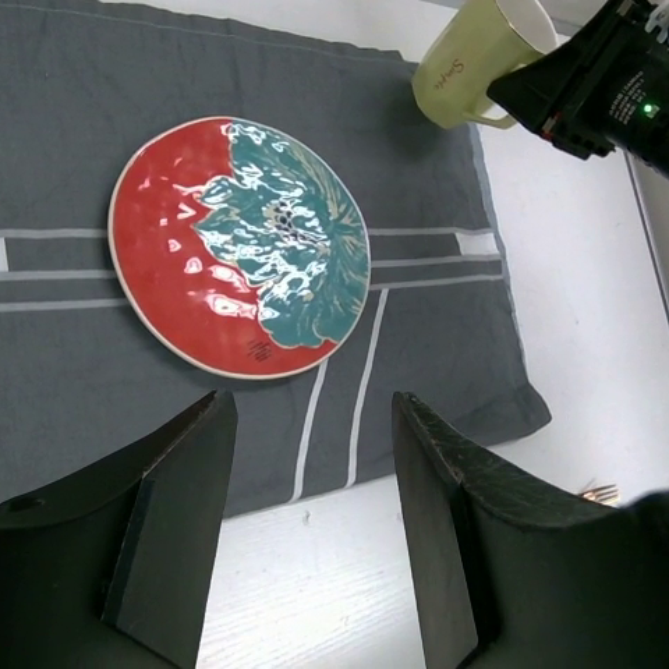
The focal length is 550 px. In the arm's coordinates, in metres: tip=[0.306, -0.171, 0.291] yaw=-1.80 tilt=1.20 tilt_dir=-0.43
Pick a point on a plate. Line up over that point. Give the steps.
Plate: at (239, 236)
Spot straight below the gripper: (149, 455)
Gap right in the picture ≈ 0.055 m
Gap up in the picture ≈ 0.175 m
Picture right, in the arm's axes = (cos(yaw), sin(yaw)) = (cos(-1.80), sin(-1.80)) = (-0.227, -0.974)
Picture up, in the arm's axes = (-sin(yaw), cos(yaw)) = (0.974, -0.227)
Move = gap right × picture right + gap up × picture up = 0.055 × (-0.227, -0.974) + 0.175 × (0.974, -0.227) = (0.158, -0.093) m
Target = tip + move = (0.306, -0.171) + (0.158, -0.093) = (0.464, -0.264) m
Distance to move = √(0.158² + (-0.093)²) = 0.183 m
Already lined up (within 0.02 m)? 0.183 ≥ 0.02, so no
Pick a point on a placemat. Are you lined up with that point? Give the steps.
Placemat: at (22, 370)
Spot straight below the gripper: (149, 455)
Gap right in the picture ≈ -0.085 m
Gap up in the picture ≈ 0.053 m
Picture right, in the arm's axes = (cos(yaw), sin(yaw)) = (cos(-1.80), sin(-1.80)) = (-0.227, -0.974)
Picture up, in the arm's axes = (-sin(yaw), cos(yaw)) = (0.974, -0.227)
Move = gap right × picture right + gap up × picture up = -0.085 × (-0.227, -0.974) + 0.053 × (0.974, -0.227) = (0.071, 0.071) m
Target = tip + move = (0.306, -0.171) + (0.071, 0.071) = (0.377, -0.100) m
Distance to move = √(0.071² + 0.071²) = 0.100 m
Lined up (within 0.02 m)? 0.100 ≥ 0.02, so no
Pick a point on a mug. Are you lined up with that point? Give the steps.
Mug: at (492, 38)
Spot straight below the gripper: (149, 455)
Gap right in the picture ≈ 0.211 m
Gap up in the picture ≈ 0.318 m
Picture right, in the arm's axes = (cos(yaw), sin(yaw)) = (cos(-1.80), sin(-1.80)) = (-0.227, -0.974)
Picture up, in the arm's axes = (-sin(yaw), cos(yaw)) = (0.974, -0.227)
Move = gap right × picture right + gap up × picture up = 0.211 × (-0.227, -0.974) + 0.318 × (0.974, -0.227) = (0.262, -0.278) m
Target = tip + move = (0.306, -0.171) + (0.262, -0.278) = (0.568, -0.449) m
Distance to move = √(0.262² + (-0.278)²) = 0.382 m
Lined up (within 0.02 m)? 0.382 ≥ 0.02, so no
